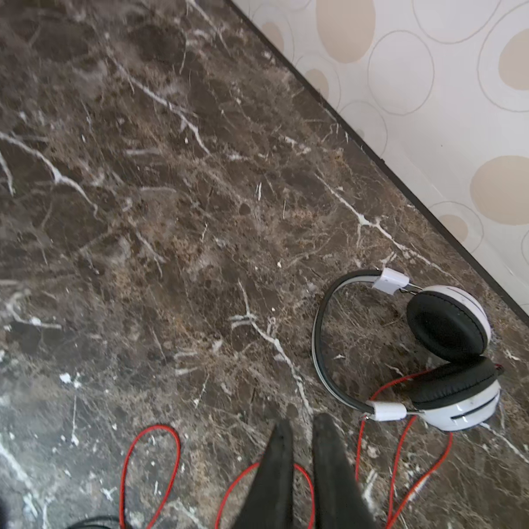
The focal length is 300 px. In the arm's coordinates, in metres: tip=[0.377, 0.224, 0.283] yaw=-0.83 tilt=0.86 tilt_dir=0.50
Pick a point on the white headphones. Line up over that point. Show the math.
White headphones: pixel (456, 393)
Spot straight below the gripper: (237, 393)
Gap right in the picture: about 0.222 m
Gap up in the picture: about 0.000 m
Picture right, in the arm's axes = (cos(yaw), sin(yaw)) = (cos(-0.83), sin(-0.83)) = (0.675, -0.738)
Picture up, in the arm's axes = (-sin(yaw), cos(yaw)) = (0.738, 0.675)
Move = gap right * picture right + gap up * picture up = 0.222 * (0.675, -0.738) + 0.000 * (0.738, 0.675) = (0.150, -0.164) m
Goal = tip + move = (0.377, 0.224) + (0.150, -0.164) = (0.527, 0.060) m
Length of the move = sqrt(0.150^2 + (-0.164)^2) = 0.222 m
Lined up before the move (within 0.02 m)? 0.222 >= 0.02, so no
